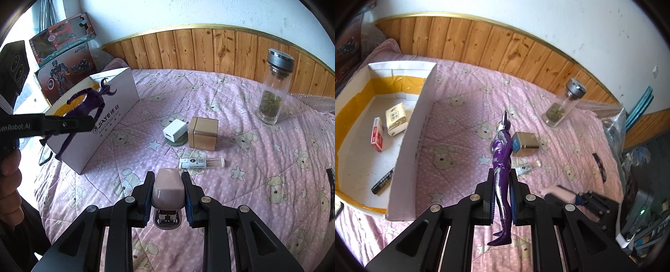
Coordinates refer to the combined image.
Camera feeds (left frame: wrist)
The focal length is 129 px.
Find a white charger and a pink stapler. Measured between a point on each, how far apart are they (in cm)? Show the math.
White charger: at (175, 131), depth ≈ 24.7 cm
Pink stapler: at (168, 188), depth ≈ 8.6 cm
Gap in the image plane ≈ 5.5 cm
Depth gap = 24.7 - 8.6 = 16.1 cm
Total distance = √(gap in the image plane² + depth gap²) = √(5.5² + 16.1²) = 17.0 cm
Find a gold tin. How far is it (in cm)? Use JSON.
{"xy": [202, 133], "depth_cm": 21.4}
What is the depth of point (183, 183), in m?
0.103
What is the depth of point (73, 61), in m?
0.557
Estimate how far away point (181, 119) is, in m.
0.307
